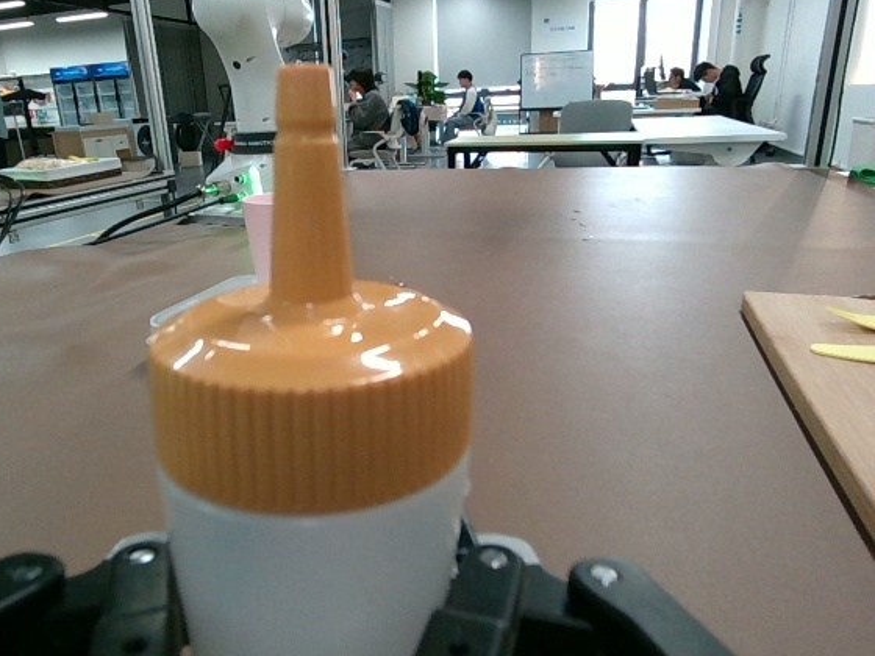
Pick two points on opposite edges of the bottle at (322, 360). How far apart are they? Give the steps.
Physical size ≈ 4.9 cm
Edges: (150, 360), (471, 360)
Size in the image = 471 - 150 = 321 px
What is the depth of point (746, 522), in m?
0.280
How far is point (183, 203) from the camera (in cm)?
104.2
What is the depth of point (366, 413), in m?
0.083
